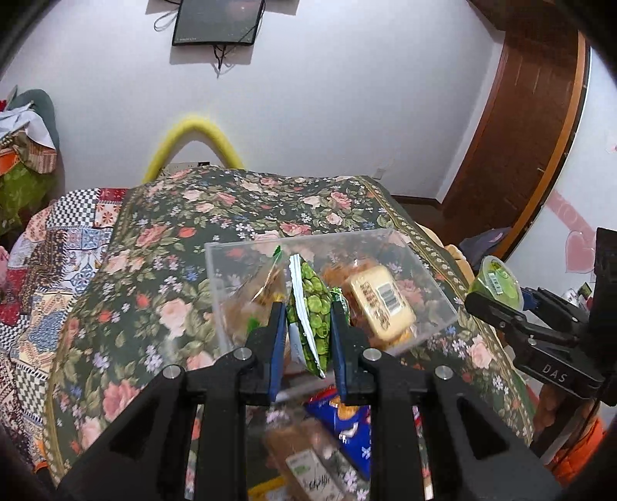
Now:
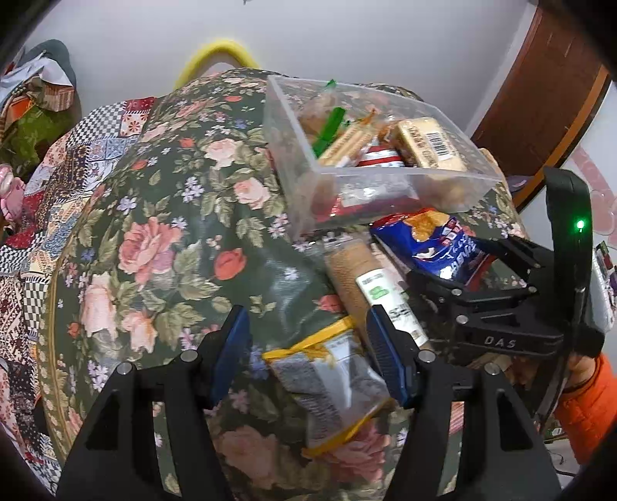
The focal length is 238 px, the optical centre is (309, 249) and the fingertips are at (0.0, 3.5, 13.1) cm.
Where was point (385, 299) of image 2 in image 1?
[307, 474]
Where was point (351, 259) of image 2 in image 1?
[283, 441]
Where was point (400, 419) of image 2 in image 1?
out of view
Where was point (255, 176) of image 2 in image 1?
[204, 349]
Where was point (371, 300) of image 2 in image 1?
[296, 474]
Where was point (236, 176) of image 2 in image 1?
[188, 349]
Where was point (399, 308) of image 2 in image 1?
[318, 480]
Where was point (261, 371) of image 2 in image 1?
out of view
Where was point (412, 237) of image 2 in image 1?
[338, 417]
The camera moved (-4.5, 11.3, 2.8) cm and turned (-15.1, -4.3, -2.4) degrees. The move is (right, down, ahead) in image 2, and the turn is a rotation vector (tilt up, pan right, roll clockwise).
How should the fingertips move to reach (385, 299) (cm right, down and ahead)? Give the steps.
In image 1: (307, 474)
Lens distortion: too large to triangulate
Estimated depth ≈ 14.1 cm
Right of the camera ≈ 4.8 cm
Down from the camera ≈ 3.2 cm
Offset = (right, down, depth) - fingertips = (4.8, 3.2, 14.1) - (0.0, 3.5, 13.1) = (4.8, -0.3, 1.0) cm
Between the fingers? maybe
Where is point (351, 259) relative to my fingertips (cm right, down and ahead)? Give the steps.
In image 1: (283, 441)
Lens distortion: too large to triangulate
Estimated depth ≈ 16.3 cm
Right of the camera = (x - centre x) × depth / focal length = (351 - 309) × 16.3 / 238 = 2.9 cm
Down from the camera = (y - centre y) × depth / focal length = (259 - 249) × 16.3 / 238 = 0.7 cm
Offset = (right, down, depth) - fingertips = (2.9, 0.7, 16.3) - (0.0, 3.5, 13.1) = (2.9, -2.8, 3.2) cm
Between the fingers? no
